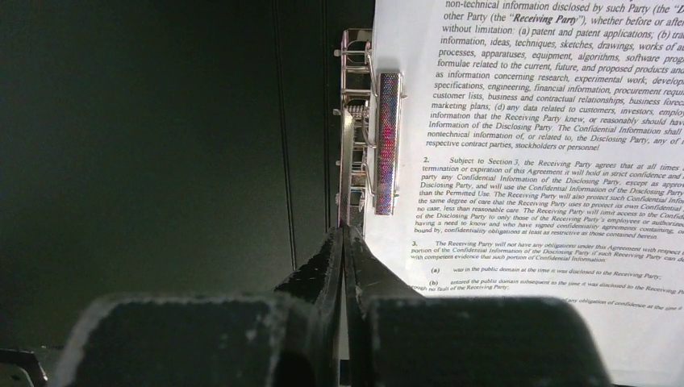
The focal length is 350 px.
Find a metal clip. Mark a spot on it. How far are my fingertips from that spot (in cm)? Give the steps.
Where the fingertips would meet: pixel (343, 235), depth ~ 14.9 cm
Metal clip: pixel (385, 142), depth ~ 15.8 cm
Ahead = object depth - fingertip depth = 15.8 - 14.9 = 0.9 cm
Right of the fingertips ~ 1.9 cm
Down from the fingertips ~ -4.1 cm
Total distance = sqrt(ahead**2 + right**2 + down**2) = sqrt(0.9**2 + 1.9**2 + (-4.1)**2) = 4.6 cm
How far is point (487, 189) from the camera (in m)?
0.170
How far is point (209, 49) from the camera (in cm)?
14.4
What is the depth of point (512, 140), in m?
0.158
